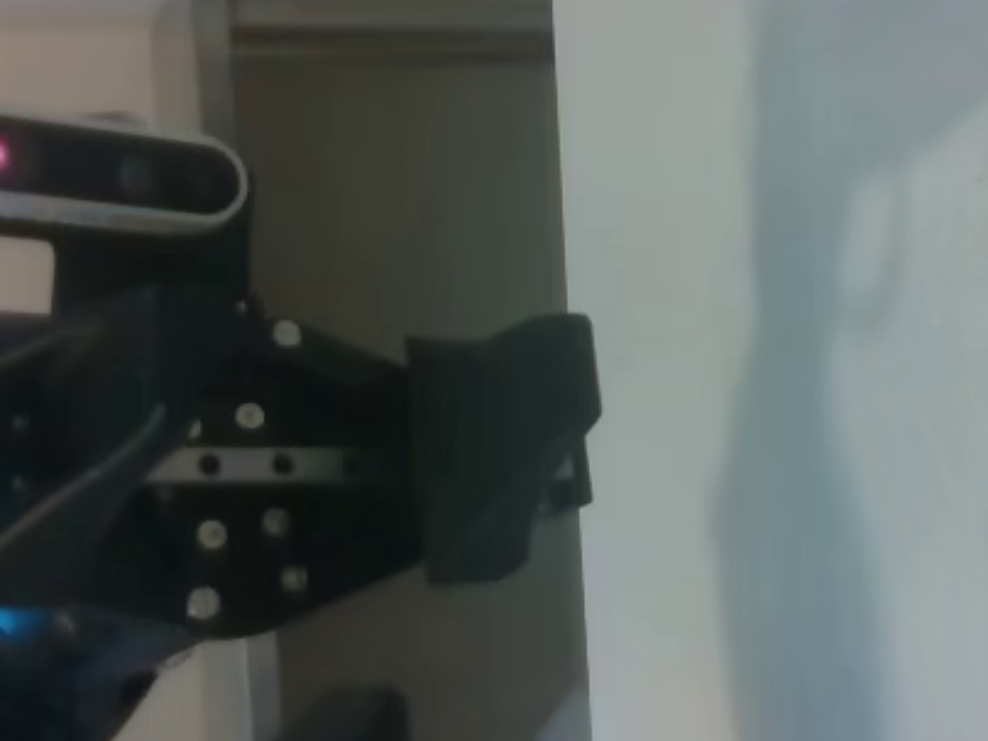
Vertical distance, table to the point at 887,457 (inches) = 0.0
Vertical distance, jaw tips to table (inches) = 8.3
